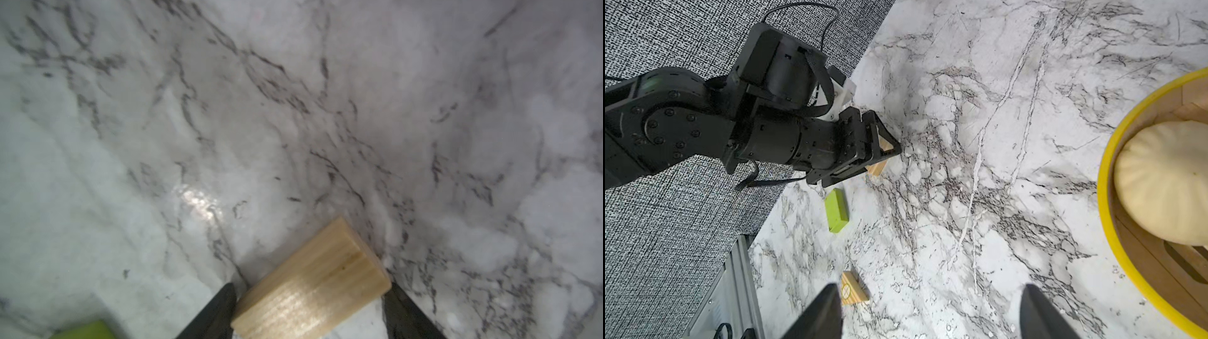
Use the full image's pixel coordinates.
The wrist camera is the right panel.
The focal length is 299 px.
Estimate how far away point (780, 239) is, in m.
0.569
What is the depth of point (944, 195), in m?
0.368
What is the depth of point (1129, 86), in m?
0.280
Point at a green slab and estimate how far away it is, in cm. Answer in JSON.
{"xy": [835, 211], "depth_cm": 46.7}
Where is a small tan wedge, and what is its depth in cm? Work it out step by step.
Pixel: (853, 289)
Edge pixels: (847, 272), (856, 303)
Apparent size = sqrt((856 - 847)^2 + (303 - 272)^2) = 32 px
Physical size ≈ 4.2 cm
Distance = focal length * physical size / apparent size = 299 * 4.2 / 32 = 39.2 cm
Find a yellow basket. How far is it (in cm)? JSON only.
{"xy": [1113, 245], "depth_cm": 19.5}
